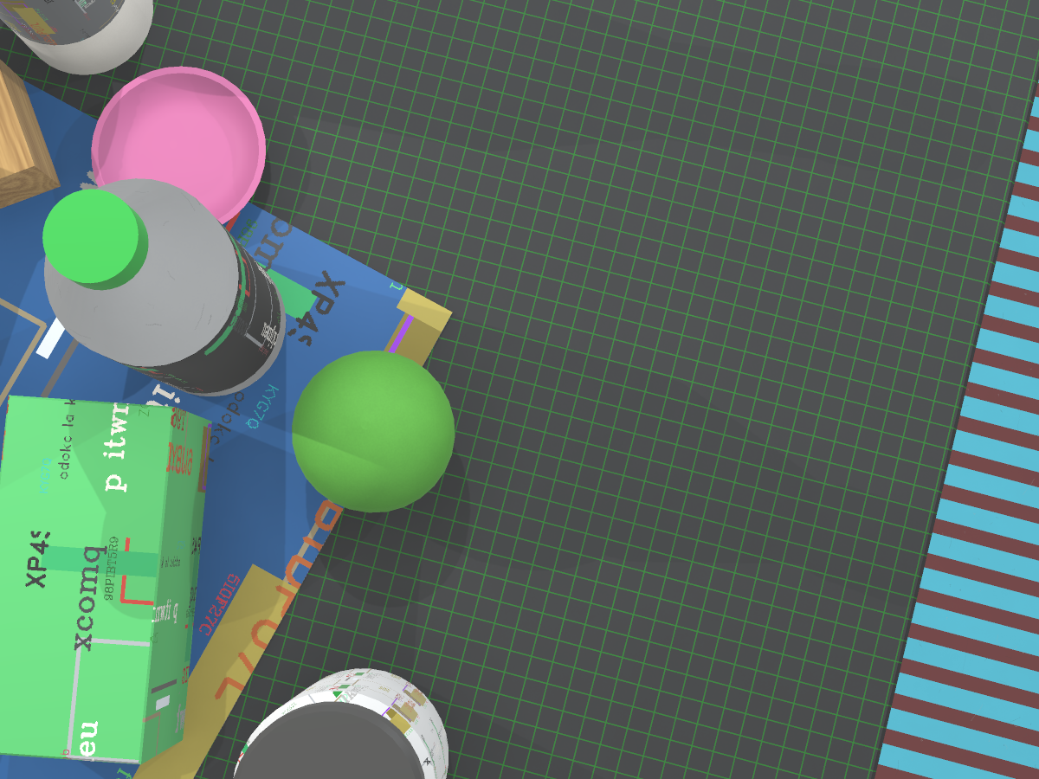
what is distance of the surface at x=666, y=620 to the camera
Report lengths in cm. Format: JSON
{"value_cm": 63.7}
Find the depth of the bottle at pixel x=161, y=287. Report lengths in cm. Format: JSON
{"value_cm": 49.3}
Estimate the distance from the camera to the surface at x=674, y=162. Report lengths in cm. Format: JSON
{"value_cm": 65.7}
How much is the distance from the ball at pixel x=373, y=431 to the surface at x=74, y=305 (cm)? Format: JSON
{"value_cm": 12.9}
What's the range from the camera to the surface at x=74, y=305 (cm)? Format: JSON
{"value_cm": 50.0}
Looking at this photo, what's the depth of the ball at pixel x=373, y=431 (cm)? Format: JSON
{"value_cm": 57.7}
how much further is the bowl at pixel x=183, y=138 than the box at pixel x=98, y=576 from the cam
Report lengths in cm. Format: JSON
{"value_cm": 8.7}
